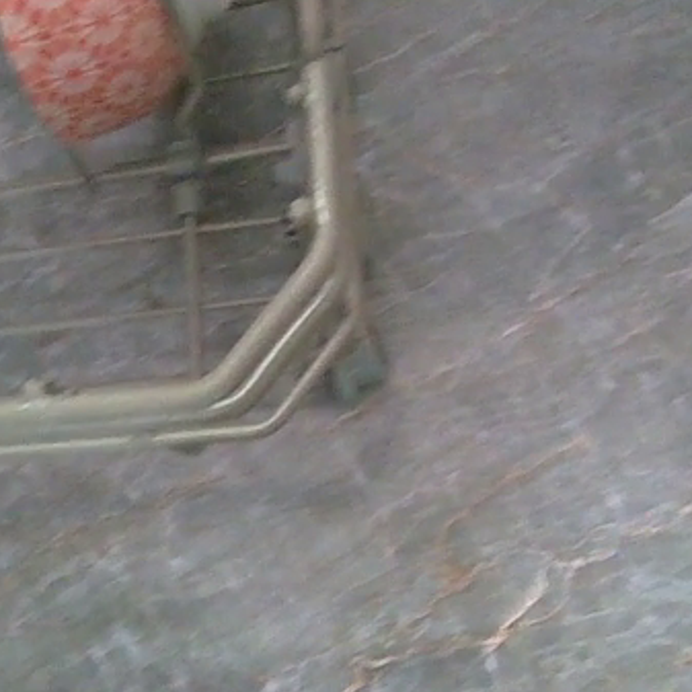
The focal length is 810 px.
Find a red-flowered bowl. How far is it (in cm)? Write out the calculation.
Position in the image: (91, 40)
Edges: (14, 62), (166, 11)
Size in the image = √((166 - 14)² + (62 - 11)²) = 160 px
Real size ≈ 4.7 cm
Depth = focal length · real size / size in the image = 810 · 4.7 / 160 = 23.8 cm
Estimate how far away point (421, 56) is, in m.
0.320
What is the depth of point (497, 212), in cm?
30.7
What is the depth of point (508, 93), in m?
0.312
